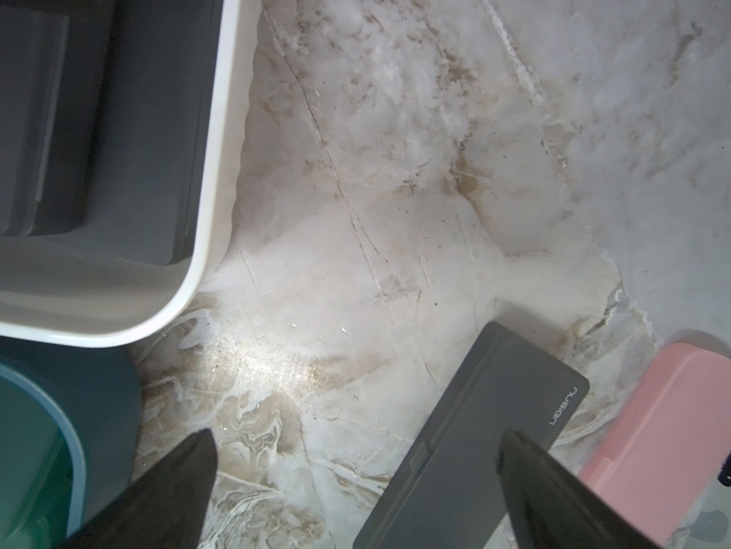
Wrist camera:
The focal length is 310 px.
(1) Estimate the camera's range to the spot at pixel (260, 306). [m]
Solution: Approximately 0.197 meters
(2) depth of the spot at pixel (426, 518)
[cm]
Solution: Approximately 20.6 centimeters
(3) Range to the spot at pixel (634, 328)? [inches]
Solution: Approximately 8.9 inches
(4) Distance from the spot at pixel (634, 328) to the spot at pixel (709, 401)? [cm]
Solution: Approximately 6.7 centimeters
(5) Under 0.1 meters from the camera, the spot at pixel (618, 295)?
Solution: No
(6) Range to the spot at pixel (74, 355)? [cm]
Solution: Approximately 15.2 centimeters
